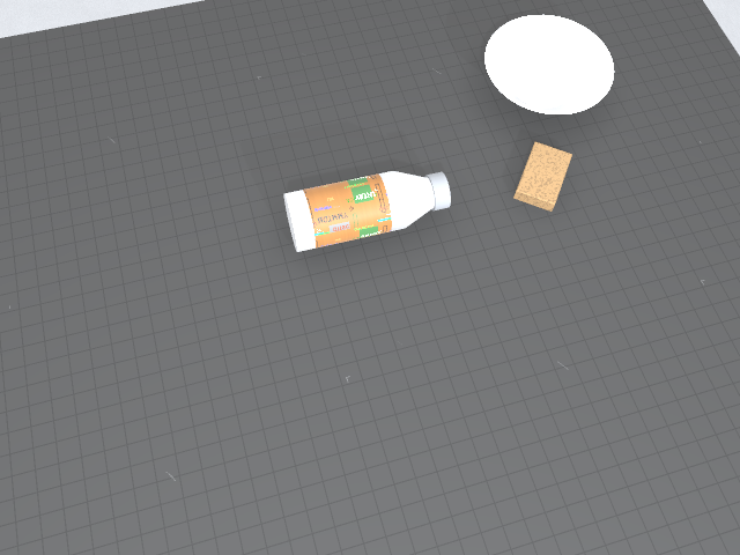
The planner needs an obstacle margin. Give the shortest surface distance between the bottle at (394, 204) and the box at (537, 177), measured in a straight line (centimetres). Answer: about 6.2 cm
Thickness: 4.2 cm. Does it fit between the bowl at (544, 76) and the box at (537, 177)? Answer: nope
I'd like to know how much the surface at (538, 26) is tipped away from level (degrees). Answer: about 48°
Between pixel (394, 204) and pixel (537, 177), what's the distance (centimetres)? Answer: about 13.7 cm
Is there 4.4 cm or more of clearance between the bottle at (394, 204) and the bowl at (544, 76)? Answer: yep
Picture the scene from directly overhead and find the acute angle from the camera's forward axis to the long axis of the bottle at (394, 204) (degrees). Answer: about 71°
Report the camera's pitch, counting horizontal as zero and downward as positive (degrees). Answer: about 64°
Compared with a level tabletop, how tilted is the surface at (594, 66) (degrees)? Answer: about 48°
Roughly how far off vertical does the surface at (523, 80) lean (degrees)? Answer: about 90°
